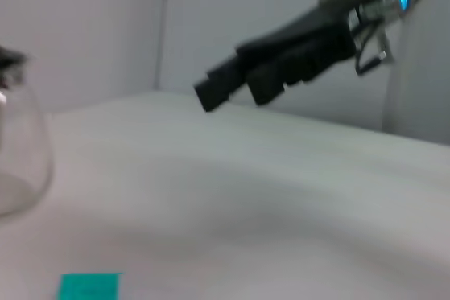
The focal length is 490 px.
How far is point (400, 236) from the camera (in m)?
0.409
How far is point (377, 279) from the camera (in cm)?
34.0
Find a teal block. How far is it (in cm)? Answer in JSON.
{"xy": [88, 287], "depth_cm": 27.5}
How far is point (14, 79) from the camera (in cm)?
35.5
